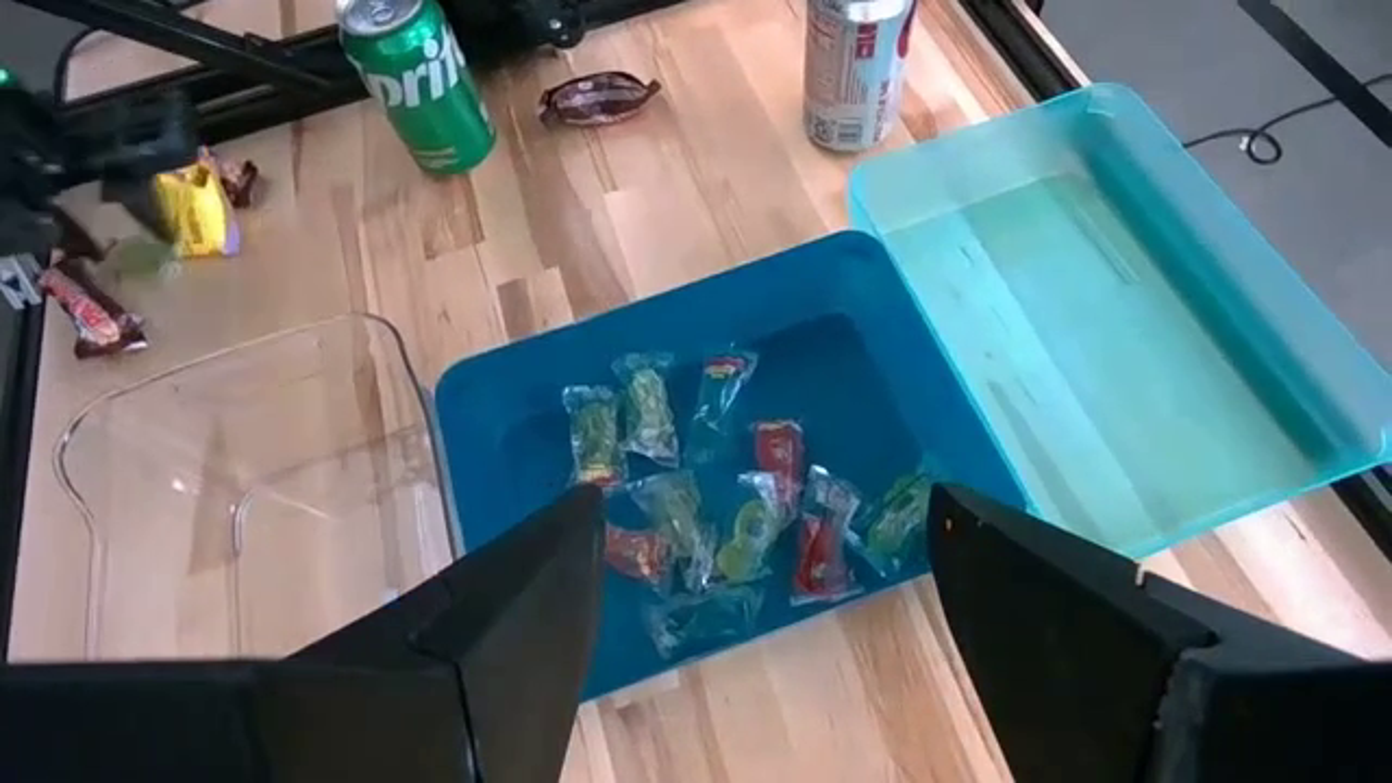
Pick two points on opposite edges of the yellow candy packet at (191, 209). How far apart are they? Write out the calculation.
Real span ≈ 4.5 cm
Edge pixels: (166, 219), (227, 197)
Span in pixels = √((227 − 166)² + (219 − 197)²) = 65 px
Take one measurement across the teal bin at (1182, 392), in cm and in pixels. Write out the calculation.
Real span ≈ 26.1 cm
Edge pixels: (1005, 117), (1254, 510)
Span in pixels = √((1254 − 1005)² + (510 − 117)²) = 465 px
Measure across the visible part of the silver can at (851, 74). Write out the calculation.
Real span ≈ 6.0 cm
Edge pixels: (805, 73), (900, 76)
Span in pixels = √((900 − 805)² + (76 − 73)²) = 95 px
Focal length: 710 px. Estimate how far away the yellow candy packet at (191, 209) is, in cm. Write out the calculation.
Depth = focal length × real span / span in pixels = 710 × 4.5 / 65 = 49.2 cm
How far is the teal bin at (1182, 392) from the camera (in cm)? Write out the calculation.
Depth = focal length × real span / span in pixels = 710 × 26.1 / 465 = 39.9 cm
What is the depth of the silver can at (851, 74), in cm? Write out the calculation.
Depth = focal length × real span / span in pixels = 710 × 6.0 / 95 = 44.8 cm
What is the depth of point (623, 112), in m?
0.526
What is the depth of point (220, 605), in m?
0.399
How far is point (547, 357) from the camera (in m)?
0.395
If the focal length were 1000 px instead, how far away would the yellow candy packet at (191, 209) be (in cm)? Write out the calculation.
Depth = focal length × real span / span in pixels = 1000 × 4.5 / 65 = 69.2 cm
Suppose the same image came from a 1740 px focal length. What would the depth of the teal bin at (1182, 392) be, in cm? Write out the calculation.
Depth = focal length × real span / span in pixels = 1740 × 26.1 / 465 = 97.7 cm
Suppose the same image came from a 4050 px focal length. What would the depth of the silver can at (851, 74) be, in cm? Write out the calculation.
Depth = focal length × real span / span in pixels = 4050 × 6.0 / 95 = 255.8 cm
